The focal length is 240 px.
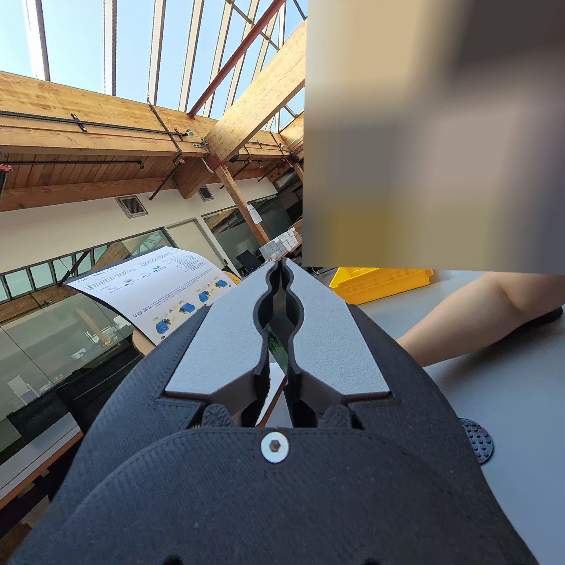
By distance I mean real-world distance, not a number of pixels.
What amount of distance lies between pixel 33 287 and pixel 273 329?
4461 millimetres

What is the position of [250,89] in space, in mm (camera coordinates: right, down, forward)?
(-559, -3340, 4110)

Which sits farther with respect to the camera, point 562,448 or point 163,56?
point 163,56

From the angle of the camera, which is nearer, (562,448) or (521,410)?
(562,448)

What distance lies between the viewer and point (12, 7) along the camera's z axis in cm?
244.6

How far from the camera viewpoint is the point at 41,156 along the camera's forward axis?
3.03 m

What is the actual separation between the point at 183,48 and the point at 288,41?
6.425 feet

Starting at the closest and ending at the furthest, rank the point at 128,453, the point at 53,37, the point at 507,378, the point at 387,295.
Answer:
the point at 128,453, the point at 507,378, the point at 387,295, the point at 53,37

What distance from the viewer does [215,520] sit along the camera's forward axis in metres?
0.04

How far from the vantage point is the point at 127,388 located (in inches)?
2.59

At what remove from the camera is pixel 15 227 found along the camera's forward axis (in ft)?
10.29

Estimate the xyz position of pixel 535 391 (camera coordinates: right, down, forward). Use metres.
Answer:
(0.338, 0.146, 0.317)

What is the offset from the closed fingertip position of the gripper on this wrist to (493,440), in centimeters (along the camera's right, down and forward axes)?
(26.3, 21.1, 14.2)

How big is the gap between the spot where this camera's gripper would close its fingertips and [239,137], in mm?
5237

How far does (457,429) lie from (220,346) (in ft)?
0.22

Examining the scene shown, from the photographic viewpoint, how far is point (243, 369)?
71mm

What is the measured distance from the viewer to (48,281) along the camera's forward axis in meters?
3.48

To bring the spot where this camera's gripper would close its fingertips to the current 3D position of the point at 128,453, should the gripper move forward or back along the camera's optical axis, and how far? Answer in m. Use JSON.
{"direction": "back", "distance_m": 0.100}

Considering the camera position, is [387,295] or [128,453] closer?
[128,453]

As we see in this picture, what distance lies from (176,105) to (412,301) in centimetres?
591.2

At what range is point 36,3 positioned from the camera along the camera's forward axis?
2.50m

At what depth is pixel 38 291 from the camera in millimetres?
3414

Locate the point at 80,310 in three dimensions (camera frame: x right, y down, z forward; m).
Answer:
(-2.971, 0.413, 3.481)

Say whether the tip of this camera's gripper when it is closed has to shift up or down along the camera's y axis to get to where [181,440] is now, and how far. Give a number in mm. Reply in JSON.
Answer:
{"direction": "down", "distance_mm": 49}

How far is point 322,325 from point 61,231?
4.82 m

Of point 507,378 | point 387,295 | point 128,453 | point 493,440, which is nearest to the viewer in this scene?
point 128,453

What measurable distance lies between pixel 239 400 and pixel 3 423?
4.25 m
